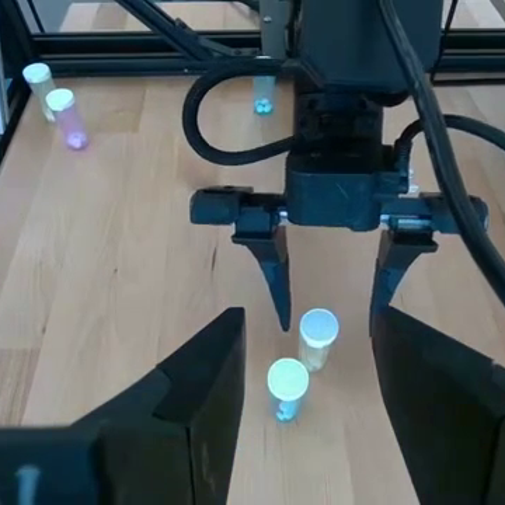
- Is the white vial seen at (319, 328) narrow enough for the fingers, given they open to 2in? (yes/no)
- yes
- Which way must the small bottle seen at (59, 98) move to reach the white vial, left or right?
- right
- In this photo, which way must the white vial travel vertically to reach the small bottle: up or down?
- up
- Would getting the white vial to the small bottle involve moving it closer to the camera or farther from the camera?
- farther
